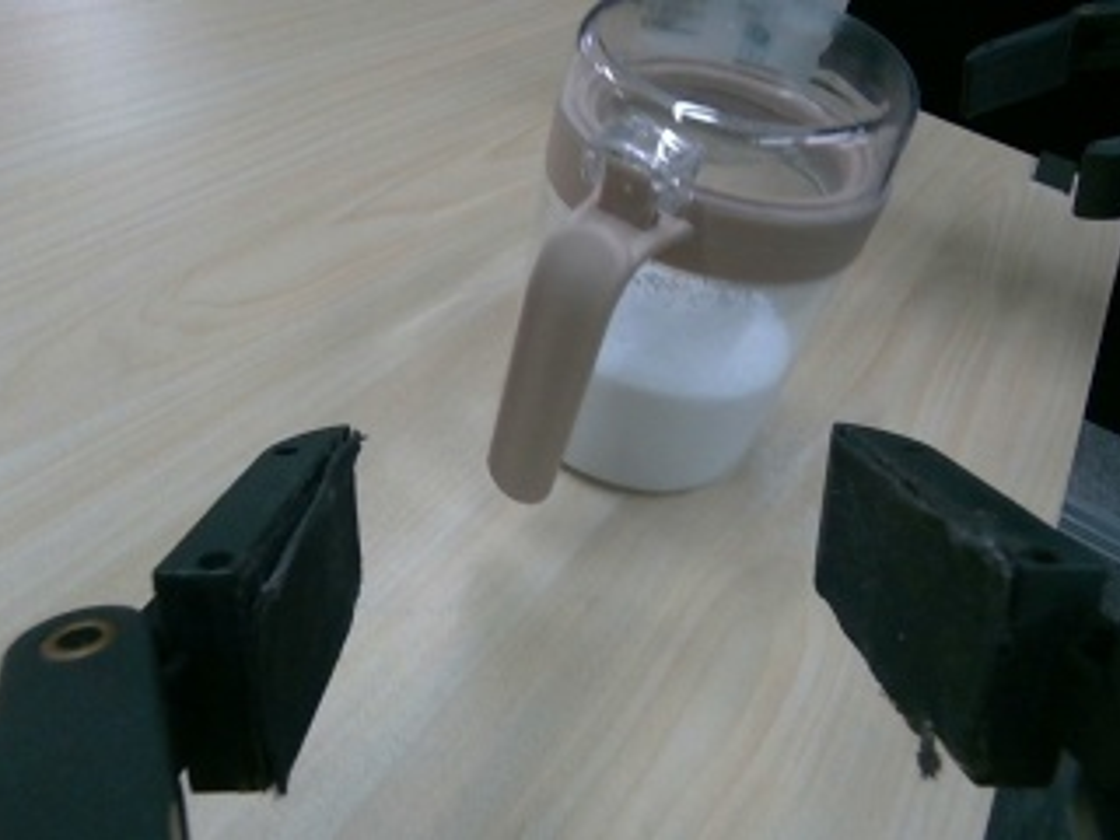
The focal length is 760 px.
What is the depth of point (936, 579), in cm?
7.7
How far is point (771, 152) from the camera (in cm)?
16.5
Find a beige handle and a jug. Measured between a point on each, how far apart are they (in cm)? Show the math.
Beige handle: pixel (617, 229), depth ≈ 14.4 cm
Jug: pixel (621, 397), depth ≈ 19.5 cm
Gap across the image ≈ 3.1 cm
Depth gap = 19.5 − 14.4 = 5.1 cm
Distance = √(gap across the image² + depth gap²) = √(3.1² + 5.1²) = 6.0 cm
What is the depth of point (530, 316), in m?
0.151
